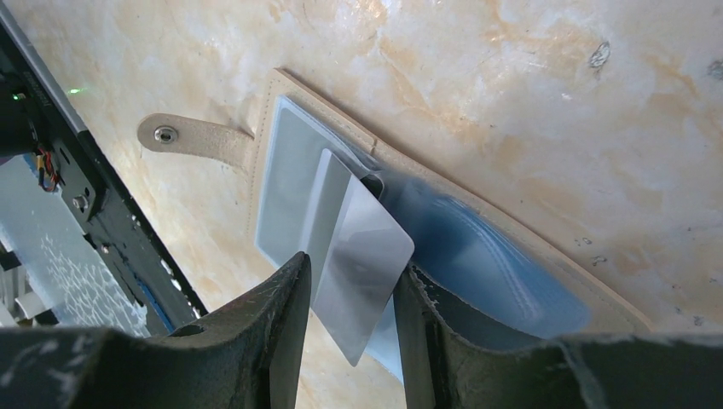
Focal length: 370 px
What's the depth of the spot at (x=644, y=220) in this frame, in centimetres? 9.9 centimetres.
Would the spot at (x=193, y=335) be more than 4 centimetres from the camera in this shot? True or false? True.
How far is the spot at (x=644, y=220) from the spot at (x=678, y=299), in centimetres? 2.5 centimetres.
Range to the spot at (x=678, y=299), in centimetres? 10.2 centimetres.
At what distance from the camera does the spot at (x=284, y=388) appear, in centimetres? 9.1 centimetres.
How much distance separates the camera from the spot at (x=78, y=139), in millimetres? 300 millimetres.
